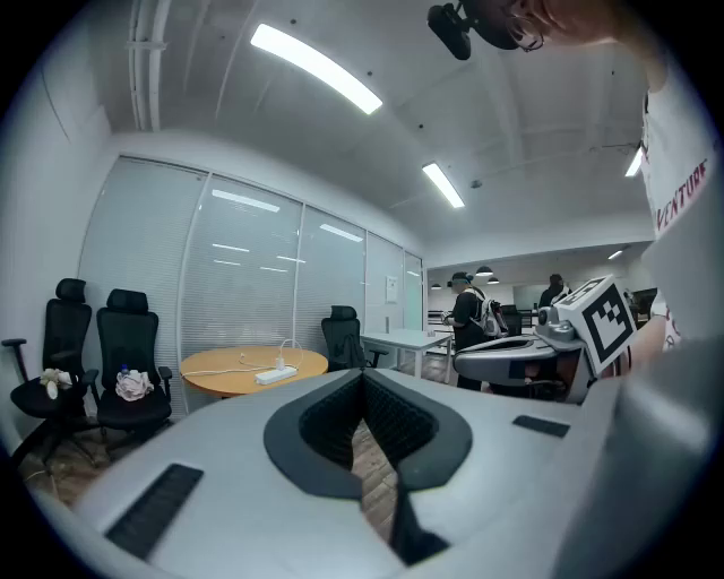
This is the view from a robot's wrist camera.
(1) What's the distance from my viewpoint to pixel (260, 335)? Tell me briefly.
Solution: The camera is 4.9 feet from pixel (260, 335).
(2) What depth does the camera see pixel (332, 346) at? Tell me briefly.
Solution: Somewhere near 5.6 feet.
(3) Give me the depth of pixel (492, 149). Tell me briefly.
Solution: The depth is 5.7 feet.
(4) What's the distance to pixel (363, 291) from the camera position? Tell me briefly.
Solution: The depth is 8.2 feet.
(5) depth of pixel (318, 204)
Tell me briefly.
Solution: Looks like 6.8 feet.
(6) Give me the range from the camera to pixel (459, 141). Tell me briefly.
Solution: Close to 6.0 feet.
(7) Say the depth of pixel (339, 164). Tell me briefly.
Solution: It's 7.7 feet away.
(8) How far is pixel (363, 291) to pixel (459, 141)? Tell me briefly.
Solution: I'd say 8.8 feet.
